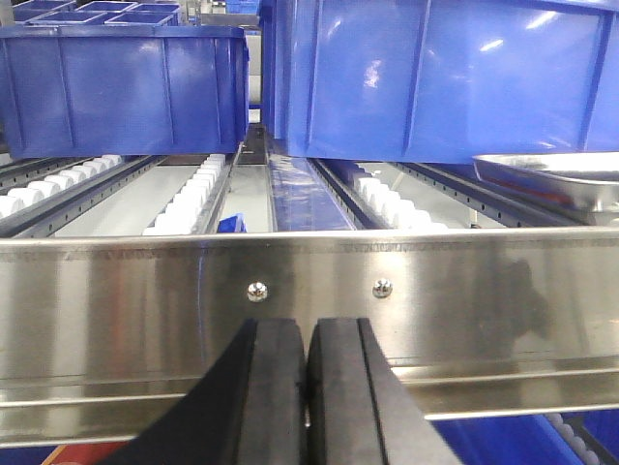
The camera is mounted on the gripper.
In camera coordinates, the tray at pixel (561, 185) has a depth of 345 mm.
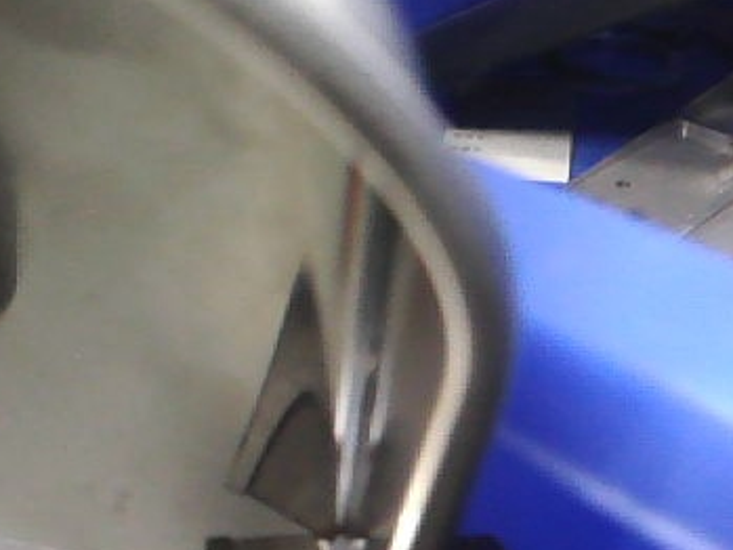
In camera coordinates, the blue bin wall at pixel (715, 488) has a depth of 107 mm.
